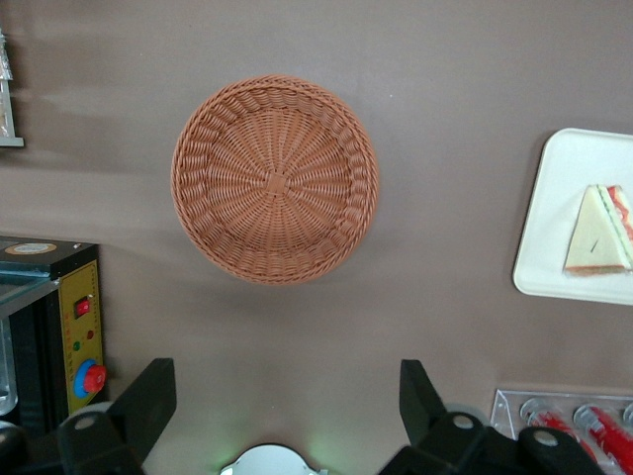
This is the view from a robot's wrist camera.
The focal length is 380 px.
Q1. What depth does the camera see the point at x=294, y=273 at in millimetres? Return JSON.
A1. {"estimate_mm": 582}

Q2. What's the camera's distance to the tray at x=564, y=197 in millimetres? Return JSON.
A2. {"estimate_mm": 598}

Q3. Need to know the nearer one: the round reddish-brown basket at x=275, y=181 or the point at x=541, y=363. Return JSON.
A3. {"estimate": "round reddish-brown basket at x=275, y=181"}

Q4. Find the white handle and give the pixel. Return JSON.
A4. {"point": null}

